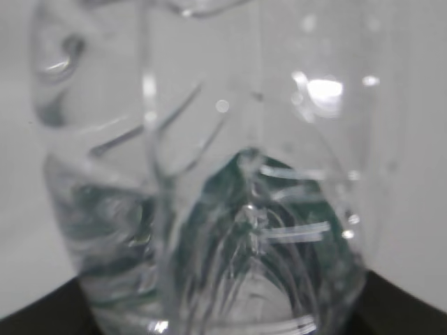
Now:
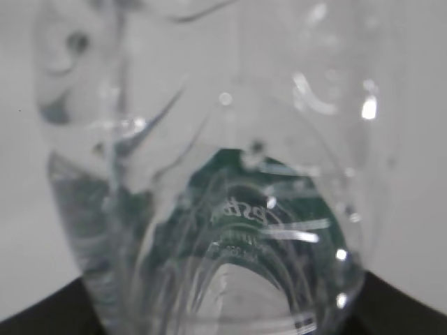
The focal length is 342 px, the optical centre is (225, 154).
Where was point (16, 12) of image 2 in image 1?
[19, 28]
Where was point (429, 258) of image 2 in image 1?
out of view
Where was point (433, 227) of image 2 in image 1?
out of view
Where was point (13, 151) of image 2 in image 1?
[28, 163]
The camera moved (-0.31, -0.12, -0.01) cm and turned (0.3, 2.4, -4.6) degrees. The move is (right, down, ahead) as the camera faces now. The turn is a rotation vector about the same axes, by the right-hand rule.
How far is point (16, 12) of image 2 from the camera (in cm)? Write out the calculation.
Match in image 1: (19, 28)
Lens distortion: small
Without the rotation = (19, 28) rotated by (-0.3, -2.4, 4.6) degrees = (11, 10)
Shift in x = 11 - 16 = -5 px, too small to triangulate
Estimated depth ~ 20.7 cm
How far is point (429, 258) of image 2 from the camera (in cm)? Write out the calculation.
Match in image 1: out of view, so can't triangulate
Estimated depth ~ 37.1 cm
